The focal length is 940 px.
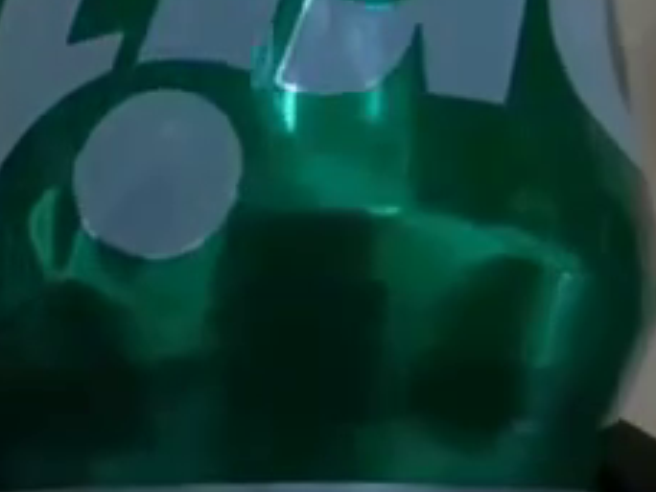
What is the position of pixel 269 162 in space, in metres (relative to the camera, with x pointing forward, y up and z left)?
(0.065, 0.006, 0.004)

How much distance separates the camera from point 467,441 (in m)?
0.069

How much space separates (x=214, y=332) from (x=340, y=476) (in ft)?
0.043

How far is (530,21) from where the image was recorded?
0.073 m

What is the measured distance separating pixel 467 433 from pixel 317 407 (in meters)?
0.011

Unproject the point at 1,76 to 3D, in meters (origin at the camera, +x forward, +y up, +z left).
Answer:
(0.069, 0.013, 0.025)

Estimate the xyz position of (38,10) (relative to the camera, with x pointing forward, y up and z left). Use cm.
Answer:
(6.8, 1.8, 2.2)

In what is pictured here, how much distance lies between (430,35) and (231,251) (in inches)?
0.83

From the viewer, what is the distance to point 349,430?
0.215 feet

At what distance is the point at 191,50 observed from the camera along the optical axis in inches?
2.57

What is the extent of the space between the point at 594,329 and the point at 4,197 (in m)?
0.045

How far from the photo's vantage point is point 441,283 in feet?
0.219

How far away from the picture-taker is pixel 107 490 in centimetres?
6.6

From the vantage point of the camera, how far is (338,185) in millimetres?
65

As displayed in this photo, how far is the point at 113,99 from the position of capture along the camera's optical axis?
65mm

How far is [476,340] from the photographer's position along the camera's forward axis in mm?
68
